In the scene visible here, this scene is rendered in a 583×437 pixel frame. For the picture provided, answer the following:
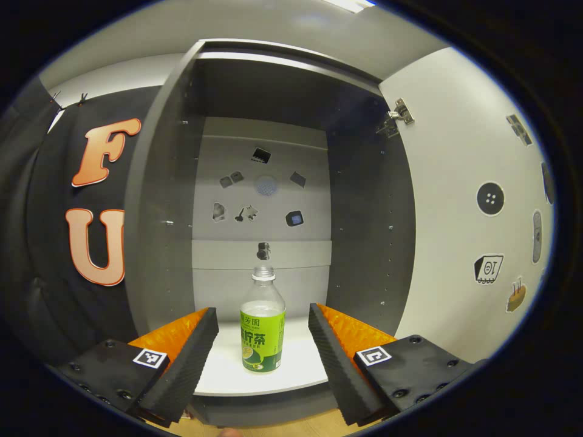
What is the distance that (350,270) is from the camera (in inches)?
15.65

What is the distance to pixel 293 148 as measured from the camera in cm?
49.5

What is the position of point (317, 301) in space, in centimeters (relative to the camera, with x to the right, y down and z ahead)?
(7.4, 24.2, 46.0)

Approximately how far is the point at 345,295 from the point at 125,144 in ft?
2.760

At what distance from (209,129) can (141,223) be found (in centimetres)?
40.7

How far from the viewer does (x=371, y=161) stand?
0.364 metres

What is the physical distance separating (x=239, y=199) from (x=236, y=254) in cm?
14.1

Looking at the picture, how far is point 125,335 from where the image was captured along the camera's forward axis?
374 mm

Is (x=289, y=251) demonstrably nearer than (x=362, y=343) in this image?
No

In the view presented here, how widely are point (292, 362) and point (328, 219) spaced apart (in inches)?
14.87

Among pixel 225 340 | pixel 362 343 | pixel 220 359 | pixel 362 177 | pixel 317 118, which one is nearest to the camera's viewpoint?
pixel 362 343

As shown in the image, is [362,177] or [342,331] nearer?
[342,331]

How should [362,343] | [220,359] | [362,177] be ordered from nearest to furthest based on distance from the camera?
[362,343] < [220,359] < [362,177]

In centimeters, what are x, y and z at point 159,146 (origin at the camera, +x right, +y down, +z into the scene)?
(-13.3, -8.7, 15.4)

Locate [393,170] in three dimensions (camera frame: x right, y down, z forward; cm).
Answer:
(19.1, -9.7, 31.3)

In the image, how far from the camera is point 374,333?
0.315ft

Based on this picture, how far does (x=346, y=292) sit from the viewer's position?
39.5 centimetres

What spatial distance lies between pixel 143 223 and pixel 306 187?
405 millimetres

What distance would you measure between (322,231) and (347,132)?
294 millimetres

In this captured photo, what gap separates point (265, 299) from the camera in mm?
224

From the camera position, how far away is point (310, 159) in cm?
50.6

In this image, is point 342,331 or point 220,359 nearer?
point 342,331

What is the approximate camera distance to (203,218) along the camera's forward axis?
1.298 feet
